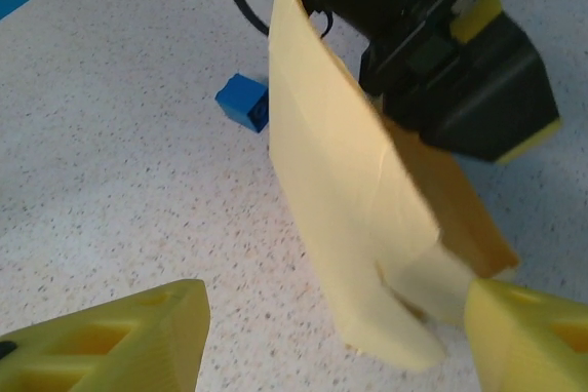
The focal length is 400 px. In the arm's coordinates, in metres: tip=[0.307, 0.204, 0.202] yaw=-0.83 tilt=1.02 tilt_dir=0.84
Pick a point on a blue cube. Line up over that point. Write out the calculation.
Blue cube: pixel (243, 101)
Spot straight below the gripper: (376, 347)
Error right in the image: about -0.104 m
Error up in the image: about 0.196 m
Image right, in the arm's axes = (cos(yaw), sin(yaw)) = (cos(-0.83), sin(-0.83)) = (0.675, -0.738)
Image up, in the arm's axes = (-sin(yaw), cos(yaw)) = (0.738, 0.675)
Move = error right * image right + error up * image up = -0.104 * (0.675, -0.738) + 0.196 * (0.738, 0.675) = (0.074, 0.209) m
Target = tip + move = (0.307, 0.204) + (0.074, 0.209) = (0.381, 0.413) m
Length of the move = sqrt(0.074^2 + 0.209^2) = 0.222 m
Lined up to begin with (within 0.02 m)? 0.222 >= 0.02, so no
